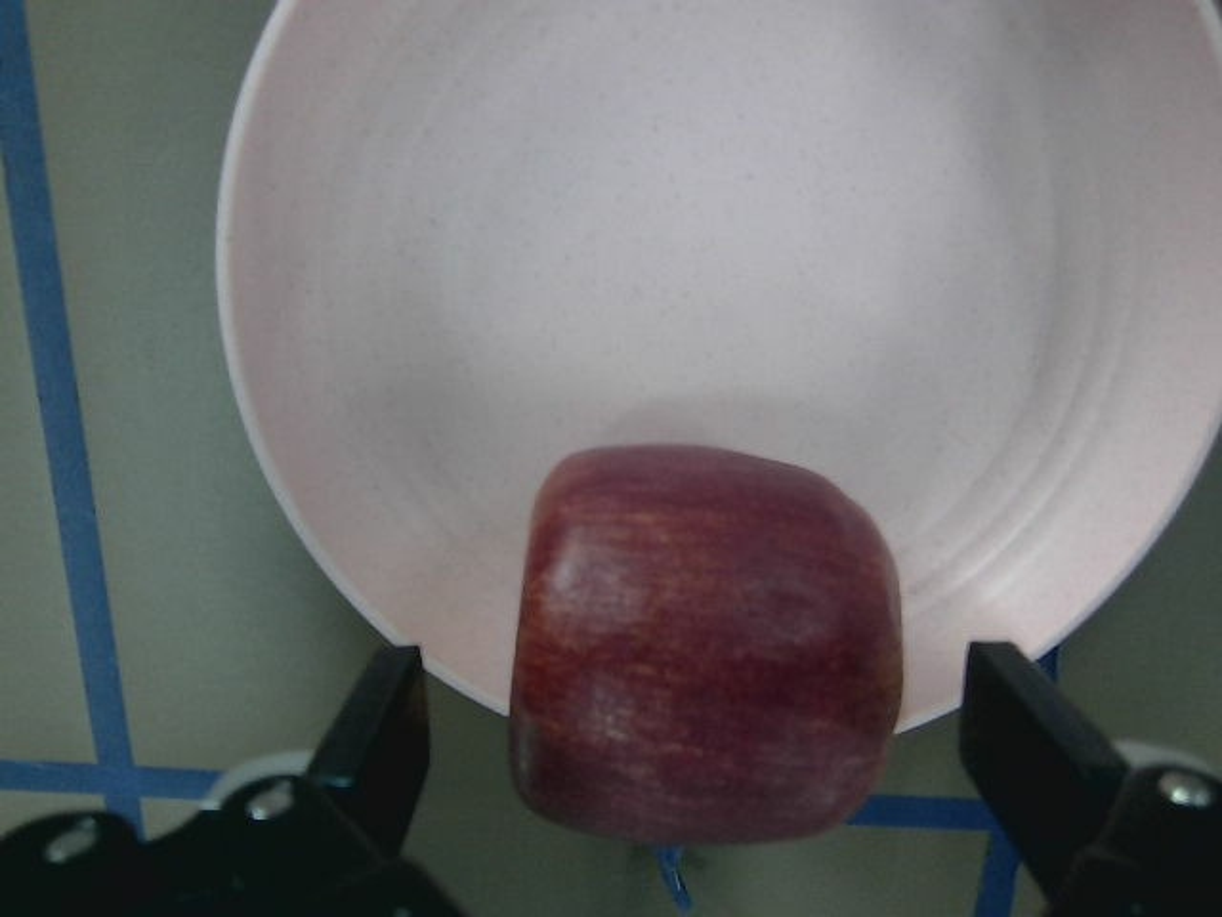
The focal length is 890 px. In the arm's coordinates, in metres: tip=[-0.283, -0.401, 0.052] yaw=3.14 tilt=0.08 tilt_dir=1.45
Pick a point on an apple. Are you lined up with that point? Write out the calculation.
Apple: at (711, 660)
Going straight down, the gripper lands at: (691, 671)
Error right in the image ≈ 0.002 m
Error up in the image ≈ 0.013 m
Image right, in the arm's axes = (cos(yaw), sin(yaw)) = (cos(3.14), sin(3.14)) = (-1.000, 0.002)
Image up, in the arm's axes = (-sin(yaw), cos(yaw)) = (-0.002, -1.000)
Move = error right × image right + error up × image up = 0.002 × (-1.000, 0.002) + 0.013 × (-0.002, -1.000) = (-0.002, -0.013) m
Goal = tip + move = (-0.283, -0.401) + (-0.002, -0.013) = (-0.285, -0.414) m
Length of the move = √((-0.002)² + (-0.013)²) = 0.013 m
Lined up (within 0.02 m)? 0.013 < 0.02, so yes
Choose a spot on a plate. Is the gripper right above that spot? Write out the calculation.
Plate: at (884, 247)
Going straight down, the gripper lands at: (691, 671)
Error right in the image ≈ 0.044 m
Error up in the image ≈ 0.070 m
Image right, in the arm's axes = (cos(yaw), sin(yaw)) = (cos(3.14), sin(3.14)) = (-1.000, 0.002)
Image up, in the arm's axes = (-sin(yaw), cos(yaw)) = (-0.002, -1.000)
Move = error right × image right + error up × image up = 0.044 × (-1.000, 0.002) + 0.070 × (-0.002, -1.000) = (-0.044, -0.070) m
Goal = tip + move = (-0.283, -0.401) + (-0.044, -0.070) = (-0.327, -0.471) m
Length of the move = √((-0.044)² + (-0.070)²) = 0.083 m
Lined up (within 0.02 m)? 0.083 ≥ 0.02, so no
